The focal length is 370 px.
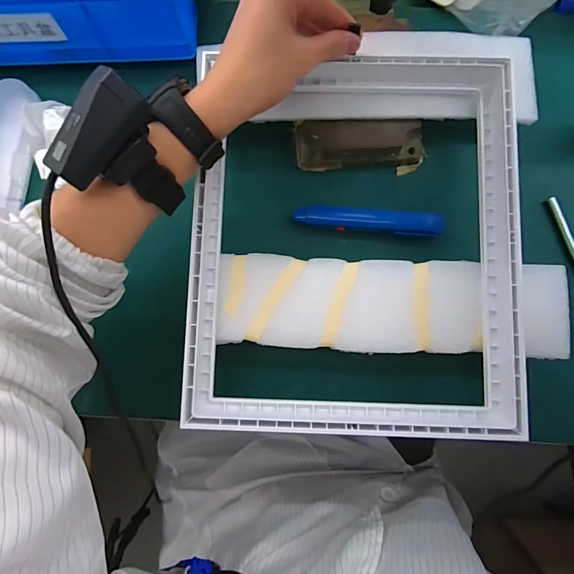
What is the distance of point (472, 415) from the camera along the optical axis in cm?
31.3

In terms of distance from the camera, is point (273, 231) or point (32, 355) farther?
point (273, 231)

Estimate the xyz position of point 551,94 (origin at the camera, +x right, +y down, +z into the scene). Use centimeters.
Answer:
(28.3, -20.6, 39.5)

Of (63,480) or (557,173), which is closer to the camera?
(63,480)

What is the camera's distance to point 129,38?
361mm

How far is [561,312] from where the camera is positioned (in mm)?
330

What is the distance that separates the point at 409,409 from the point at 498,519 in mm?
902

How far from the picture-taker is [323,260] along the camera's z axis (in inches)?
13.45

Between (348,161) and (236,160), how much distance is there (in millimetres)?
116

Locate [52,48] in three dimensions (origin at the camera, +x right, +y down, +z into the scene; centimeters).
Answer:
(-23.5, -23.9, 36.7)

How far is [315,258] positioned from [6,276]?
0.757ft

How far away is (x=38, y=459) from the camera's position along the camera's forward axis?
8.52 inches

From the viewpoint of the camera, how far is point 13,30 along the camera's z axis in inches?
13.72

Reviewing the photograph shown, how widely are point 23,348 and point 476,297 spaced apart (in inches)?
14.04

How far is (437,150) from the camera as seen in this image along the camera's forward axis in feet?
1.292

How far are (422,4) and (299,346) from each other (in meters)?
0.393

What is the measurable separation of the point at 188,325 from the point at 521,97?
381 millimetres

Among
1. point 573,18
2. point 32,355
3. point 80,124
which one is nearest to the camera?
point 80,124

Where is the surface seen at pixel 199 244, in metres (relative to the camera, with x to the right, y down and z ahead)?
(-0.074, -0.036, 0.313)

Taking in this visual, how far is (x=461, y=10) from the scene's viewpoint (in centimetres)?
38.5

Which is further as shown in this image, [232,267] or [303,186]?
[303,186]

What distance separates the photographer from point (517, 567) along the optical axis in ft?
2.749

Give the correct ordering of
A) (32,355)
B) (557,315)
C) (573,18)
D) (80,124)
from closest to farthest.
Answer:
(80,124)
(32,355)
(557,315)
(573,18)
